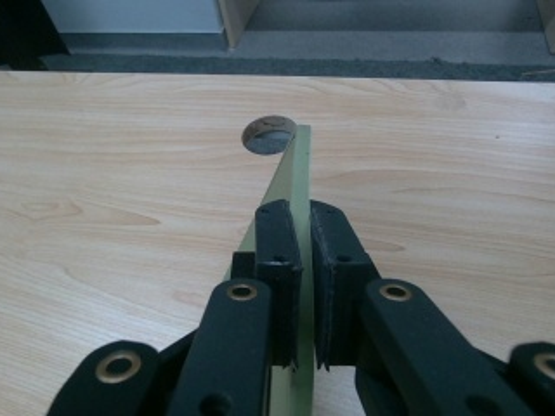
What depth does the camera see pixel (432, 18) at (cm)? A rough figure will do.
142 cm
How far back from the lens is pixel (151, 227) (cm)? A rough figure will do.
28 cm
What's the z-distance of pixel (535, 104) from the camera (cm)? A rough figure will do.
31 cm
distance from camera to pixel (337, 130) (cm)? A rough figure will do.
32 cm
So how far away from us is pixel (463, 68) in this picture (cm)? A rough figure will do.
123 cm
